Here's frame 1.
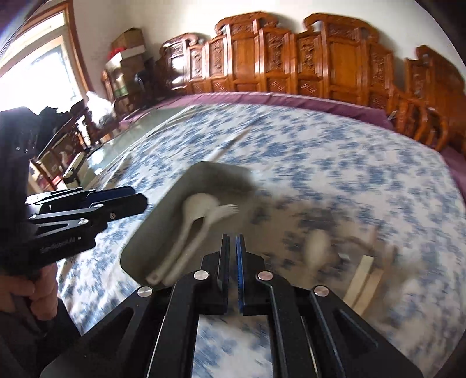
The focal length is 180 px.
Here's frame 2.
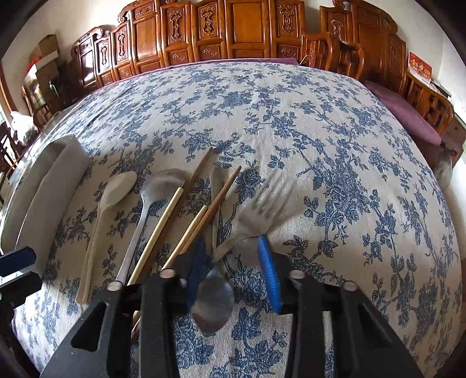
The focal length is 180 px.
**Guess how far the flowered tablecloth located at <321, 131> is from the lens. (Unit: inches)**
8.0 in

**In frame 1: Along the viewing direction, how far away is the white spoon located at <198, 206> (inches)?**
10.4 in

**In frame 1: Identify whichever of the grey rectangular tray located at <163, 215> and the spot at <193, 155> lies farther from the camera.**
the spot at <193, 155>

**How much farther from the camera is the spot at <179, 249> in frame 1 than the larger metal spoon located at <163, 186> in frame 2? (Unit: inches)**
3.1 in

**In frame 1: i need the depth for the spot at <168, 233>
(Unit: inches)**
10.4 in

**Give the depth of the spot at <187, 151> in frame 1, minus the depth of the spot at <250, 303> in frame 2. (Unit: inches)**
13.0 in

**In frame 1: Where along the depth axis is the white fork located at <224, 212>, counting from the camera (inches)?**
10.1 in

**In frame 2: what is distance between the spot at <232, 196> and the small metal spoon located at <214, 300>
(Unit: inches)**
3.4 in

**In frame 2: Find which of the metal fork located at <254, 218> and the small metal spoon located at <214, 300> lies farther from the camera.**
the metal fork

